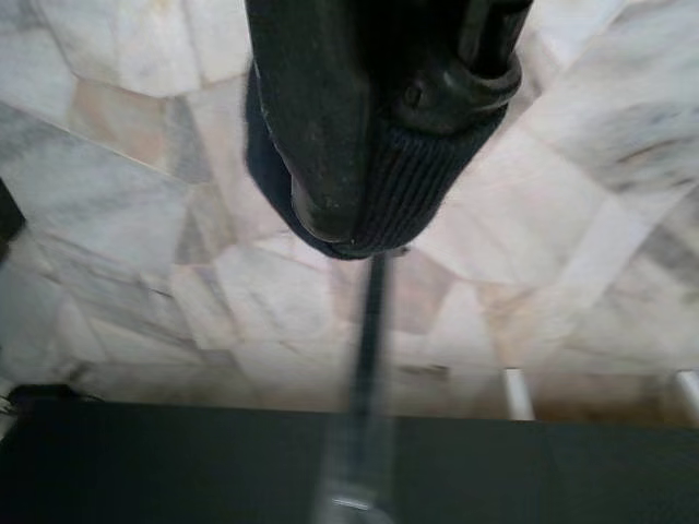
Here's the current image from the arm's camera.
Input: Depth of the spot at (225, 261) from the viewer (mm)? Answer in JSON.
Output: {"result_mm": 956}
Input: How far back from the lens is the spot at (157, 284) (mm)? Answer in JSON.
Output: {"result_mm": 1015}
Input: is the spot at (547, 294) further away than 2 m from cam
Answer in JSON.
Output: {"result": false}
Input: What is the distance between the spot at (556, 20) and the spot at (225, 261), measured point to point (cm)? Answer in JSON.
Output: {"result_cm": 74.3}
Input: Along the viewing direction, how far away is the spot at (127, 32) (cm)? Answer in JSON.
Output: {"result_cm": 69.9}
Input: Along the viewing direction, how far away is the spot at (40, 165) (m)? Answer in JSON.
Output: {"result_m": 0.864}
